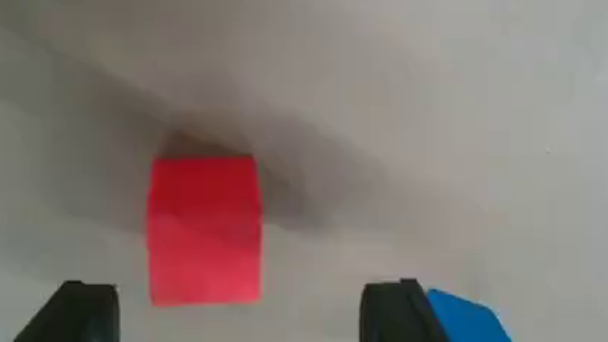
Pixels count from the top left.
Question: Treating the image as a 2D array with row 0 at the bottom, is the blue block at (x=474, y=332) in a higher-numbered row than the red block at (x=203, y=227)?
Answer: No.

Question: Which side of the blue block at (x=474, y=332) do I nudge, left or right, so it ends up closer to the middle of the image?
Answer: Right.

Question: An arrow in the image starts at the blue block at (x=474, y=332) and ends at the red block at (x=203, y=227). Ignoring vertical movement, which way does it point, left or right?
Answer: Left.

